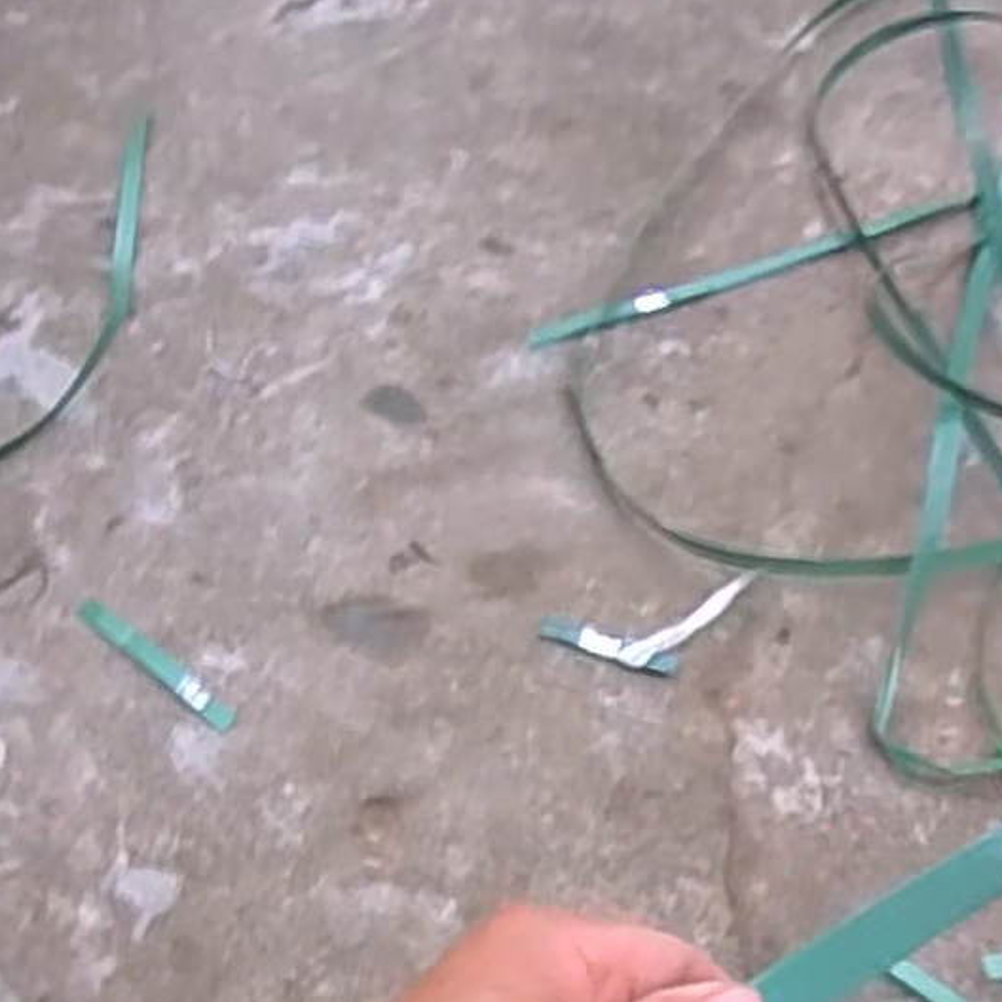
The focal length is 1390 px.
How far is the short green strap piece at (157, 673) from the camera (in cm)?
98.2
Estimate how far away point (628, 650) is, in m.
0.97
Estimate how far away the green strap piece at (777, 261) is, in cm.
115.1
